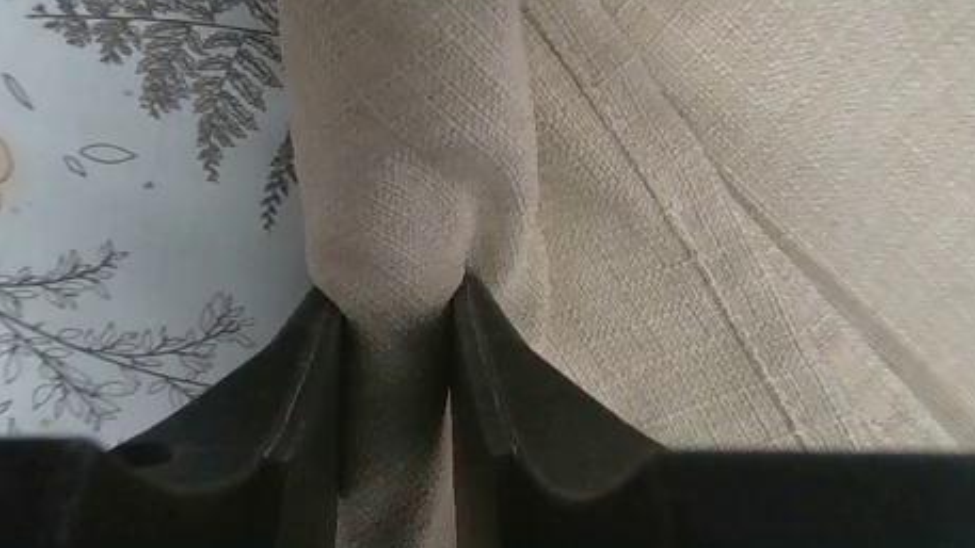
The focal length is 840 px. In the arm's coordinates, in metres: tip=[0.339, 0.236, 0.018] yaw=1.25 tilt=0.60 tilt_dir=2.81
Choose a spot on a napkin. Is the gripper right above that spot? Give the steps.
Napkin: at (792, 54)
Going straight down, the gripper lands at: (400, 298)
Error right in the image ≈ 0.065 m
Error up in the image ≈ 0.044 m
Image right, in the arm's axes = (cos(yaw), sin(yaw)) = (cos(1.25), sin(1.25)) = (0.315, 0.949)
Image up, in the arm's axes = (-sin(yaw), cos(yaw)) = (-0.949, 0.315)
Move = error right × image right + error up × image up = 0.065 × (0.315, 0.949) + 0.044 × (-0.949, 0.315) = (-0.021, 0.076) m
Target = tip + move = (0.339, 0.236) + (-0.021, 0.076) = (0.318, 0.312) m
Distance to move = √((-0.021)² + 0.076²) = 0.079 m
Lined up (within 0.02 m)? 0.079 ≥ 0.02, so no
